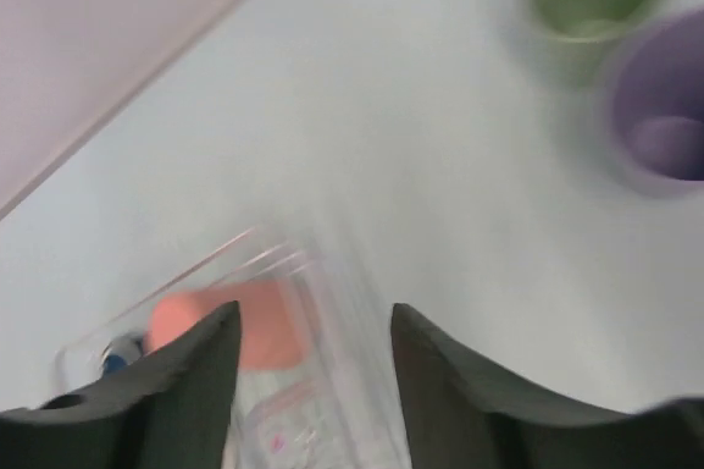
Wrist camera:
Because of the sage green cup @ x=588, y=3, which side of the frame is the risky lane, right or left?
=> right
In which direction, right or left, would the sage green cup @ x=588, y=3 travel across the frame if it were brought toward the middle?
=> left
